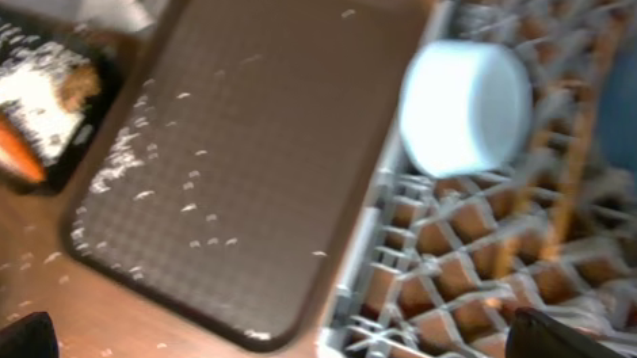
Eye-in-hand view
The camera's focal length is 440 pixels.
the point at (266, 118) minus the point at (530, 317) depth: 15.2 in
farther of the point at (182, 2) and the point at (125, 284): The point at (182, 2)
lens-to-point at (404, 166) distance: 16.9 in
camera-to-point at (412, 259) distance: 16.0 in
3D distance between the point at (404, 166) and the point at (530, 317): 13.6 in
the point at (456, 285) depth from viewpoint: 15.9 in
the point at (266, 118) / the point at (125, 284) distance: 9.1 in
